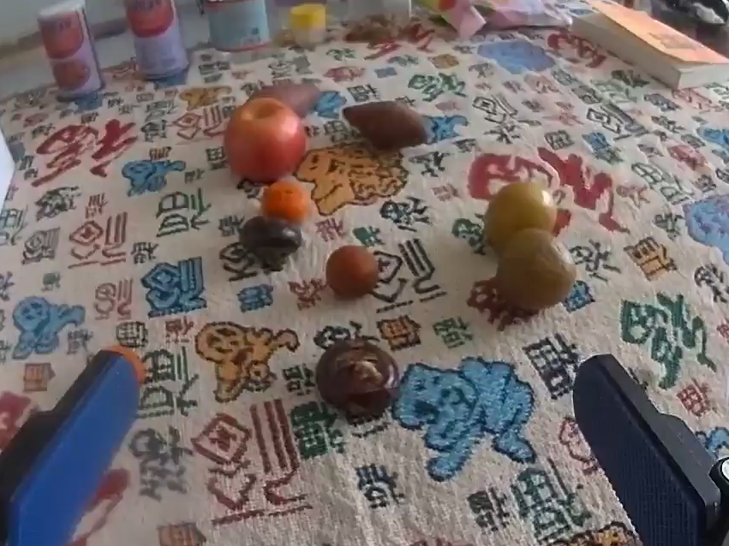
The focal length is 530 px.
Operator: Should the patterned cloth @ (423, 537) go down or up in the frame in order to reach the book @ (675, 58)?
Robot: up
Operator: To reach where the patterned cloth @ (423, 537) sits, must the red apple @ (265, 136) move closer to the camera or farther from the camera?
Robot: closer
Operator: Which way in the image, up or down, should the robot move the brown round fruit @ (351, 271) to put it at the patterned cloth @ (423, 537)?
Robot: down
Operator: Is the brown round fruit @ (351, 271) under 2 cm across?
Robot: no
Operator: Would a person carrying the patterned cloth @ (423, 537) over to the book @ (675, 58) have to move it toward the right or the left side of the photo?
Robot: right
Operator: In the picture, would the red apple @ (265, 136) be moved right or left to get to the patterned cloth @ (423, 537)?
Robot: right
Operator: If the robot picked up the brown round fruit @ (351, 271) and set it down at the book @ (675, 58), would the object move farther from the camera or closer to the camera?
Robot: farther
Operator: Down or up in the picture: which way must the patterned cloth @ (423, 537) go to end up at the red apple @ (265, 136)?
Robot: up
